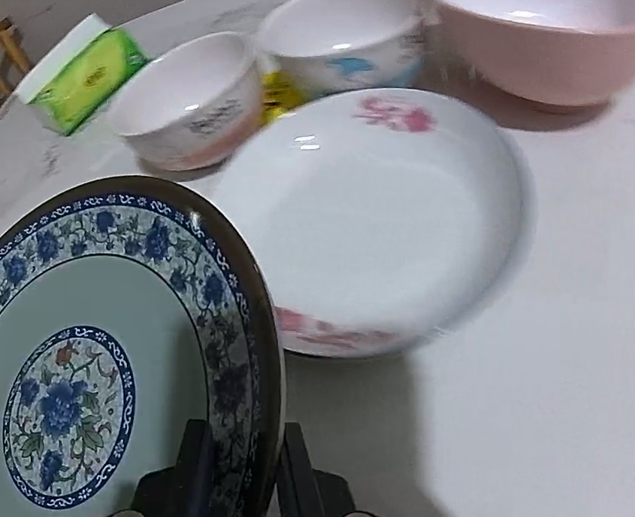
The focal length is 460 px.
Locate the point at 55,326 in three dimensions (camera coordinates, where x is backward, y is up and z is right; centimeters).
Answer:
(-16.6, -2.6, -10.7)

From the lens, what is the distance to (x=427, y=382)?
187 millimetres

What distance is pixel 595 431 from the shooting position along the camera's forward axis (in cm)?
15.3

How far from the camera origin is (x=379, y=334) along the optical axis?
0.642 ft

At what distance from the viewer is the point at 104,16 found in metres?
1.162

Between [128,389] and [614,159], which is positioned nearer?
[128,389]

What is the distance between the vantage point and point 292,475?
0.091m

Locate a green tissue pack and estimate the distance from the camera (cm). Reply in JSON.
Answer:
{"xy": [91, 73], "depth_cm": 43.8}

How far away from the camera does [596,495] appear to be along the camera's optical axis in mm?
138

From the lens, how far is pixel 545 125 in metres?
0.250

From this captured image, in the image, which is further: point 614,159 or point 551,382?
point 614,159

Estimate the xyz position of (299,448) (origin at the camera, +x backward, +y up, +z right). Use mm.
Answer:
(-101, -44, -3)

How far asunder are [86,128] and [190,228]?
0.383 m

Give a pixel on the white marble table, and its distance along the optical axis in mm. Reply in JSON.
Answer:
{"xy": [624, 393], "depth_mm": 156}

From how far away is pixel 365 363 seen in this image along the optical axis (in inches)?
7.89

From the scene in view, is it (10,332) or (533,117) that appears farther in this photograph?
(533,117)

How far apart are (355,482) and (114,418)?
97 mm

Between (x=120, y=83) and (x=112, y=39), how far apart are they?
0.055 metres

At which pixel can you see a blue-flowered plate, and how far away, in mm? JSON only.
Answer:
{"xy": [91, 384], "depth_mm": 148}

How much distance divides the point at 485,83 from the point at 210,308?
0.822 ft
